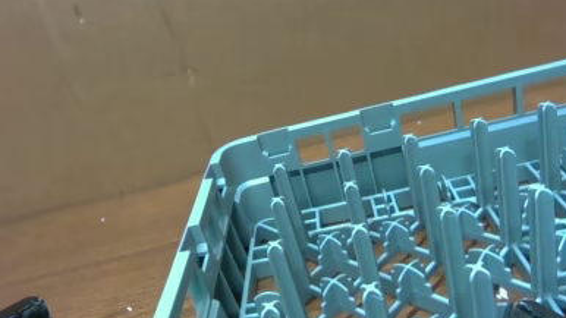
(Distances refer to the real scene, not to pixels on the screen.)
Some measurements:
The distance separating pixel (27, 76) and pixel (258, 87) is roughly 11.8 inches.
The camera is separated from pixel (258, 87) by 24.0 inches.
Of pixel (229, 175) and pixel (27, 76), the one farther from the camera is pixel (27, 76).
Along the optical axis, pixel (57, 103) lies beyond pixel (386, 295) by 10.4 inches.
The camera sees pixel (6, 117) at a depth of 24.7 inches.
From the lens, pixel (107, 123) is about 24.8 inches away.
